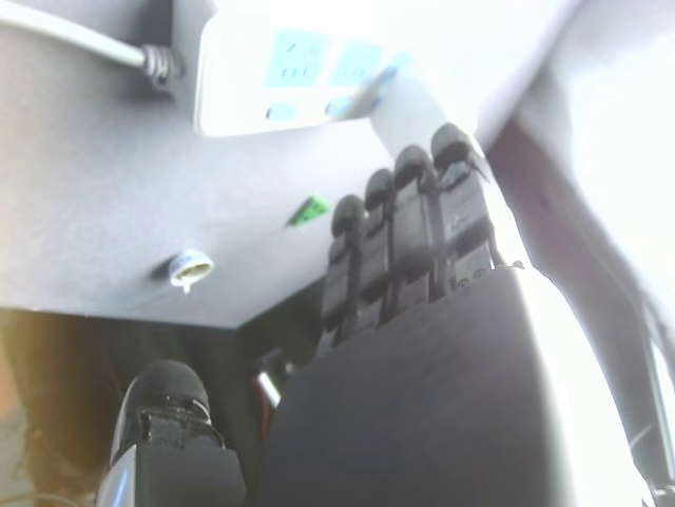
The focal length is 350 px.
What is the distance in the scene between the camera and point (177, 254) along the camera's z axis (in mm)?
348

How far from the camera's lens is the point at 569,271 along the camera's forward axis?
64.4 centimetres

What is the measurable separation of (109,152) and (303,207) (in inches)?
9.28

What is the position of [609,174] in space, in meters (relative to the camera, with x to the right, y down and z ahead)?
(0.367, -0.141, 0.511)

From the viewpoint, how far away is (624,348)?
58.8 cm

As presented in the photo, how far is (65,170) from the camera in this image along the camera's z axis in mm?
194

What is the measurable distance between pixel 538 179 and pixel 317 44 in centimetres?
55.0

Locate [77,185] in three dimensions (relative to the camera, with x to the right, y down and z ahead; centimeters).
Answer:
(-17.1, -5.1, 20.8)

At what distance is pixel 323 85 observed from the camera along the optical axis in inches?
8.11

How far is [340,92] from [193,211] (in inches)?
6.59

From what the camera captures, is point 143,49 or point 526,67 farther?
point 526,67

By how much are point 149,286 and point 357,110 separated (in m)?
0.29

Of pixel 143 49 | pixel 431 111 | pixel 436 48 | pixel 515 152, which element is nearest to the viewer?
pixel 143 49

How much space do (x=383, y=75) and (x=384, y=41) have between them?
0.03 meters

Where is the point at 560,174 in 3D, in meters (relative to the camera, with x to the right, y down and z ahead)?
(0.332, -0.158, 0.576)

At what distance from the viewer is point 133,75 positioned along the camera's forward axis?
17.2 cm

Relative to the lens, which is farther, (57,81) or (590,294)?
(590,294)

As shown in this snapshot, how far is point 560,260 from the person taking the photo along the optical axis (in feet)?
2.13

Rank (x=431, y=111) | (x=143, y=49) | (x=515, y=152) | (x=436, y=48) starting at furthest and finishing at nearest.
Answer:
(x=515, y=152) → (x=436, y=48) → (x=431, y=111) → (x=143, y=49)

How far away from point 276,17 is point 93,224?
7.64 inches

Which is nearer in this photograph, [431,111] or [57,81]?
[57,81]

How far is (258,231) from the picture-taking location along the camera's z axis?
41.2cm

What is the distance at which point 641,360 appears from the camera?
0.56 metres
